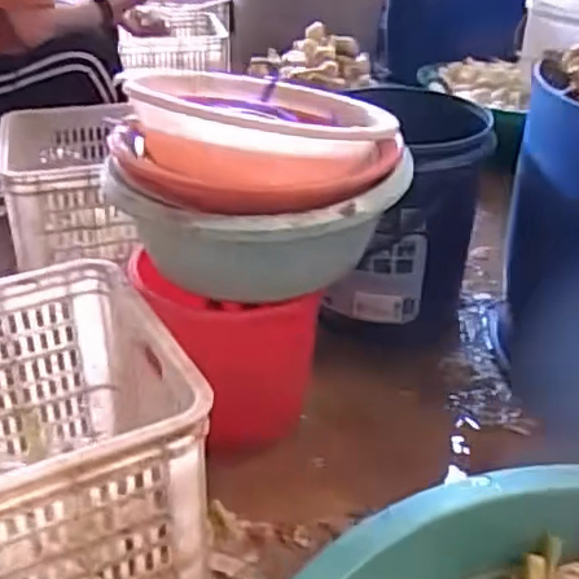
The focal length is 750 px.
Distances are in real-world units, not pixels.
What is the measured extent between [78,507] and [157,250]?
13.51 inches

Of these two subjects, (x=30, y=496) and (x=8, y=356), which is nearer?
(x=30, y=496)

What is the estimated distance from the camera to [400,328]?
4.168ft

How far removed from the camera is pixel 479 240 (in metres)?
1.651

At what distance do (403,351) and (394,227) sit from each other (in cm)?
22.4

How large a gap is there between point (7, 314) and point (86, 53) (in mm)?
881

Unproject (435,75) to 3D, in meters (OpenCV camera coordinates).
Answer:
(0.446, -0.661, 2.270)

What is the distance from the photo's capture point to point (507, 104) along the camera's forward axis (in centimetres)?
205.8

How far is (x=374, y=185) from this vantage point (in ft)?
2.815

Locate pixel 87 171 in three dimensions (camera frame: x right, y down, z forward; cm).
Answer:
(-34.5, -20.3, 125.1)

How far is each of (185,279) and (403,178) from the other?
30.0cm

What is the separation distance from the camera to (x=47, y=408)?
1.027 m

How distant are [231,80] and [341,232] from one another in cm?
40.2

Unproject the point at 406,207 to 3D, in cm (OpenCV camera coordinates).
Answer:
(18.0, -13.0, 116.2)

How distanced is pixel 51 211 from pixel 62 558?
763 millimetres

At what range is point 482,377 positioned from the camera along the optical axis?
1236 mm

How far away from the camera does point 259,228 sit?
2.635 ft

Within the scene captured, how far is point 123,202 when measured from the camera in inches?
34.72

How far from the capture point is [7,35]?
5.264 ft
